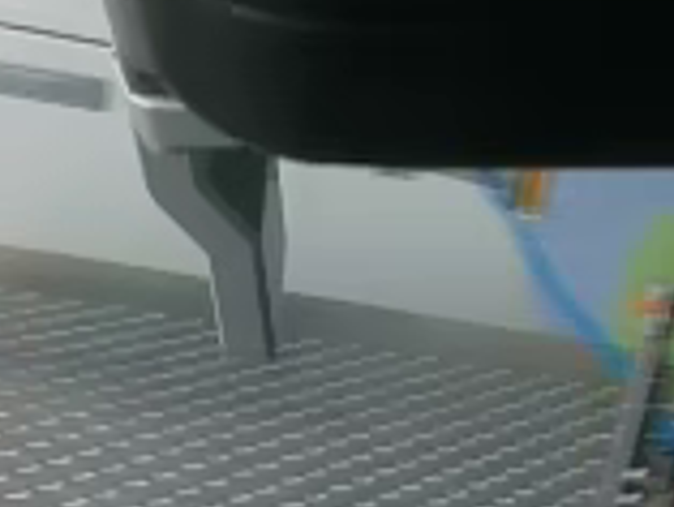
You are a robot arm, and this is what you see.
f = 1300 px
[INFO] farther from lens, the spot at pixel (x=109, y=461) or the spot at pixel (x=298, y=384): the spot at pixel (x=298, y=384)
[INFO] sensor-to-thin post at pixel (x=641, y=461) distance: 31.3 centimetres
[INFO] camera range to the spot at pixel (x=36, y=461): 50.4 centimetres
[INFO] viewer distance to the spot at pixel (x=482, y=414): 61.8 centimetres
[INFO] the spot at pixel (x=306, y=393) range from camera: 60.4 centimetres
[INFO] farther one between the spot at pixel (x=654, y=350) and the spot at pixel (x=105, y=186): the spot at pixel (x=105, y=186)
